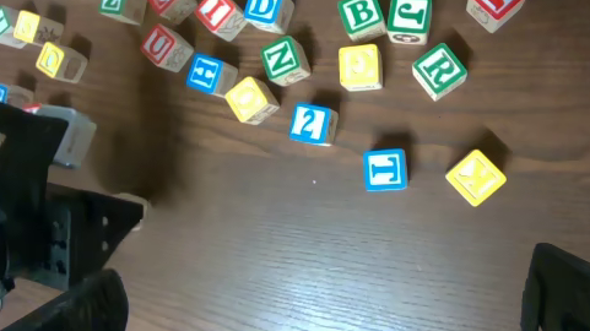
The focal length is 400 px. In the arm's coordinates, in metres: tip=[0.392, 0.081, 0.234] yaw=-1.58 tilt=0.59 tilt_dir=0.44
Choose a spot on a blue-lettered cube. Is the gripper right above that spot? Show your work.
Blue-lettered cube: pixel (386, 168)
Where the gripper would land: (396, 215)
Error right in the picture ≈ -0.003 m
Error up in the picture ≈ 0.038 m
Picture right, in the arm's axes = (cos(yaw), sin(yaw)) = (cos(-1.58), sin(-1.58)) = (-0.009, -1.000)
Picture up, in the arm's axes = (-sin(yaw), cos(yaw)) = (1.000, -0.009)
Move = error right × picture right + error up × picture up = -0.003 × (-0.009, -1.000) + 0.038 × (1.000, -0.009) = (0.038, 0.003) m
New position = tip + move = (0.392, 0.081) + (0.038, 0.003) = (0.430, 0.084) m
Length of the move = √(0.038² + 0.003²) = 0.038 m
Lined up (within 0.02 m)? 0.038 ≥ 0.02, so no
